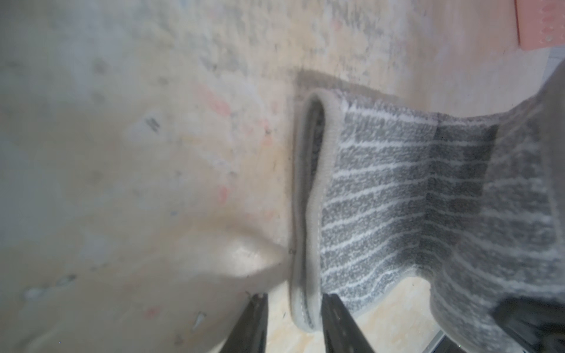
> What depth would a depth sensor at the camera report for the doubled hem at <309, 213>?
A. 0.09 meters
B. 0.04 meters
A.
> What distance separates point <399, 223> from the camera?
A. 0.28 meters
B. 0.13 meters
B.
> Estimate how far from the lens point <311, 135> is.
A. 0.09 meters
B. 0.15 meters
A.
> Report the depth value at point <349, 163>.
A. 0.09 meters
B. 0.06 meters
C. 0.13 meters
A.
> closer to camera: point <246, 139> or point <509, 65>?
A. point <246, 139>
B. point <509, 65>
A.
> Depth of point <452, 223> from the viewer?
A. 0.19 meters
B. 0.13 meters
B.
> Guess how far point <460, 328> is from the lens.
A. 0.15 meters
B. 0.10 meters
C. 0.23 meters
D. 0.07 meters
B.
